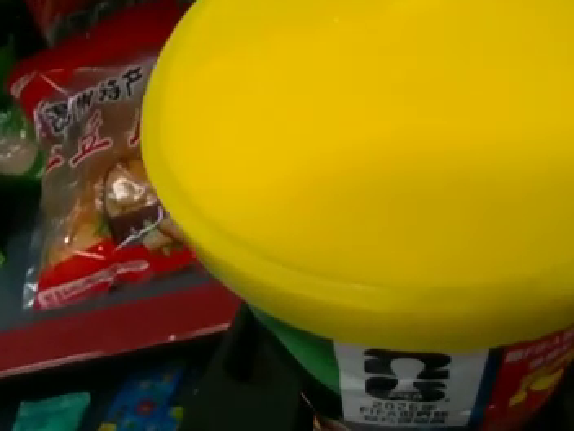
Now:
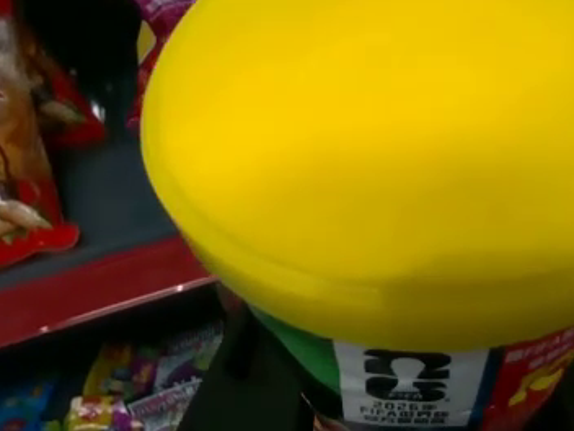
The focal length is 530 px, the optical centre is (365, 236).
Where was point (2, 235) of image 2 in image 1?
[162, 247]
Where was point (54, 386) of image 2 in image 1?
[181, 375]
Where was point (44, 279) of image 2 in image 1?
[194, 290]
